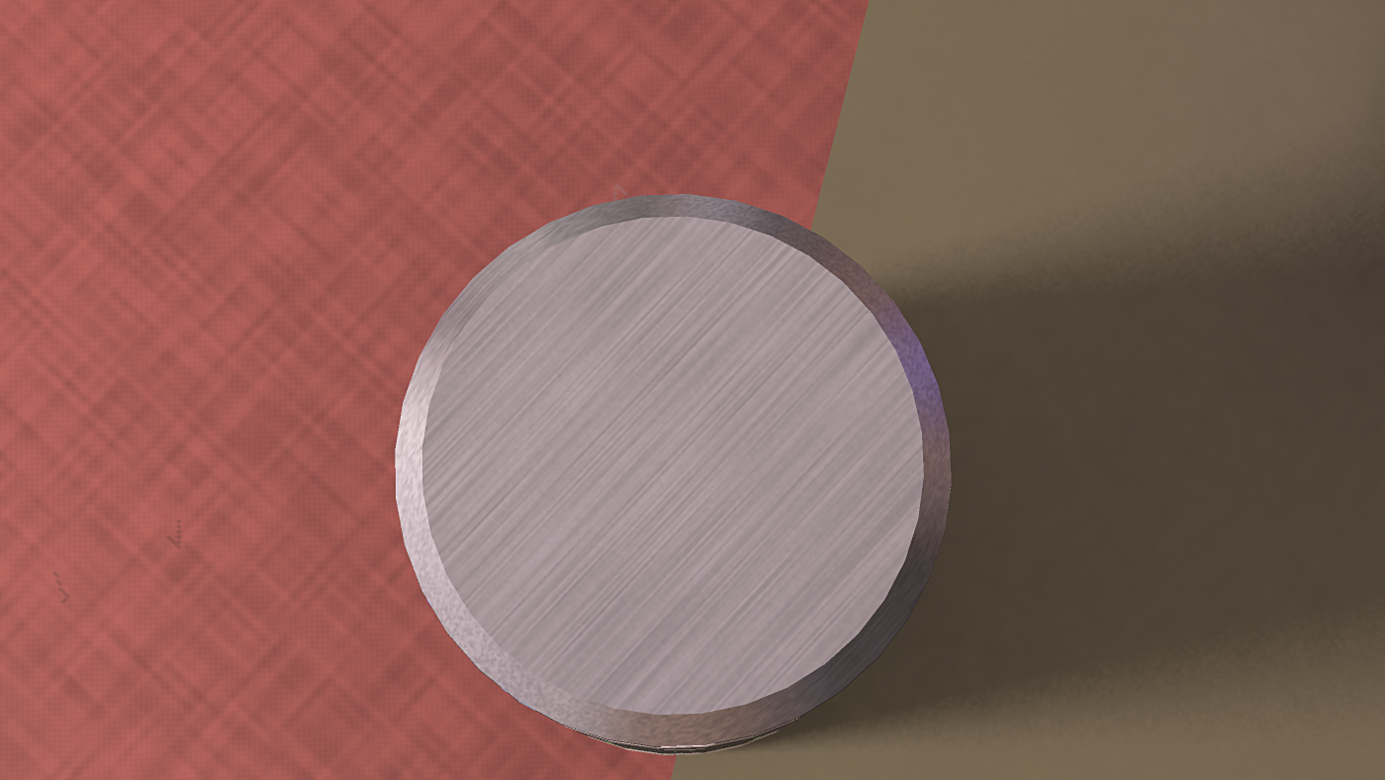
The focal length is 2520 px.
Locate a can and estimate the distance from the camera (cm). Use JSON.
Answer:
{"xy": [673, 472], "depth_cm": 33.0}

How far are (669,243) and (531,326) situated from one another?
0.070 feet

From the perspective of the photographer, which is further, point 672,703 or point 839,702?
point 839,702

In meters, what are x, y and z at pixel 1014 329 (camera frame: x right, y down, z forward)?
(0.057, -0.011, 0.445)

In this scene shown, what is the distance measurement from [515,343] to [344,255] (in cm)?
12.3

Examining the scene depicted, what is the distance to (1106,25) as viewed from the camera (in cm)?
45.4

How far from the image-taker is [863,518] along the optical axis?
1.080 ft

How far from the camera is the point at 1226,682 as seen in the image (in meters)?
0.43

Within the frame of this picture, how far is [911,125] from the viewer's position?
0.45m

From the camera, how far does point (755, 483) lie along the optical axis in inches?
12.99

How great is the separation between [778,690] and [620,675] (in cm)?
2.0

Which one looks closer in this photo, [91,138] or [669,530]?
[669,530]

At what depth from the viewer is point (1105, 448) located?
1.449 ft

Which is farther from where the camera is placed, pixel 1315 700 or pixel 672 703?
pixel 1315 700

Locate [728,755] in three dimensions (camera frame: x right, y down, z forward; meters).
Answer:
(0.006, 0.063, 0.434)

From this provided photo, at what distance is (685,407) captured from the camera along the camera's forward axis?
332mm

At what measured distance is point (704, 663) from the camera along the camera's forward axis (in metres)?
0.33
